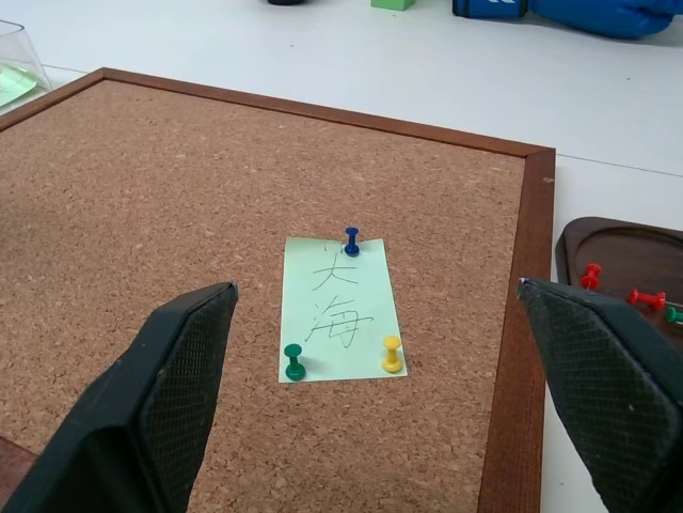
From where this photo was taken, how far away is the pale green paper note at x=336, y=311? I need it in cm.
~18.2 centimeters
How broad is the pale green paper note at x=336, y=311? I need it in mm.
~50 millimeters
